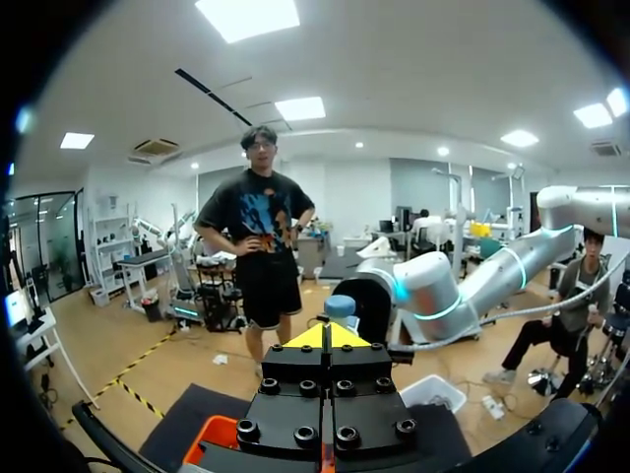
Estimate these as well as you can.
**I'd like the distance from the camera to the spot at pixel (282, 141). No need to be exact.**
341cm

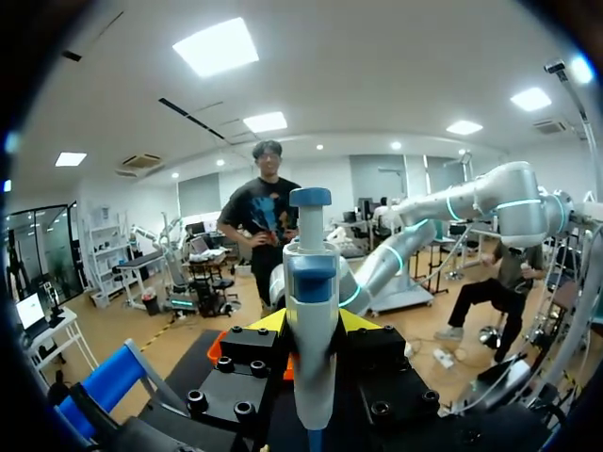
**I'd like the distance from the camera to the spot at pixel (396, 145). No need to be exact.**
416cm

